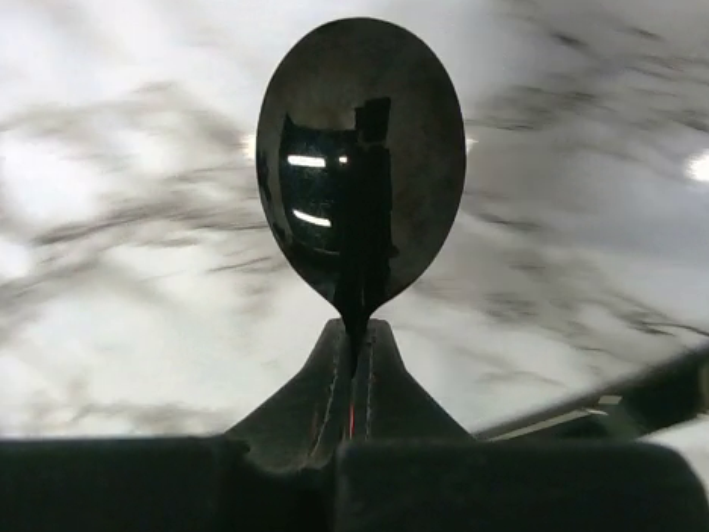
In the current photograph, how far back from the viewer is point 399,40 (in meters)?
0.100

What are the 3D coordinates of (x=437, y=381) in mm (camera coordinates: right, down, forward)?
(29, 39, 204)

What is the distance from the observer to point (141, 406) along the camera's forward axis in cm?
30.5

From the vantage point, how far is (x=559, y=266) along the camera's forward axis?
0.160 m

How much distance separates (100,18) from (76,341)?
0.560 ft

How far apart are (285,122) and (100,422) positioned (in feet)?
0.934

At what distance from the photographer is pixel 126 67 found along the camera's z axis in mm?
191

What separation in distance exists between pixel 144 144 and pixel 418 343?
0.378 ft

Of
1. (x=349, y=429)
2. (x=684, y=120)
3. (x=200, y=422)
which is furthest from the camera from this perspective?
(x=200, y=422)

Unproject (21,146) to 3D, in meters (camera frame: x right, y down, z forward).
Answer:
(-0.130, -0.047, 0.237)

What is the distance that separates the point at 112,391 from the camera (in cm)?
31.0

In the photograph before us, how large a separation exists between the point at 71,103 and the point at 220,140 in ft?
0.205

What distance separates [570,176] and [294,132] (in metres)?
0.077

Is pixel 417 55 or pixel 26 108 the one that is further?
pixel 26 108

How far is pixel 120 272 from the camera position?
251mm

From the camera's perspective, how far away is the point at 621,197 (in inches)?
5.62

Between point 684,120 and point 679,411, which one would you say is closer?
point 684,120

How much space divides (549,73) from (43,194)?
20.5cm

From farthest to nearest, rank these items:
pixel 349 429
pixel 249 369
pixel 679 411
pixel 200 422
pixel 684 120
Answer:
pixel 200 422
pixel 249 369
pixel 679 411
pixel 684 120
pixel 349 429

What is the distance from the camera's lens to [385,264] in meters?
0.115

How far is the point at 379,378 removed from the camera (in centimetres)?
10.3

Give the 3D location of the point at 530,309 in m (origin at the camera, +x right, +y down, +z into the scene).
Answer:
(0.052, 0.013, 0.172)

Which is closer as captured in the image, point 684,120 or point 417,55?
point 417,55
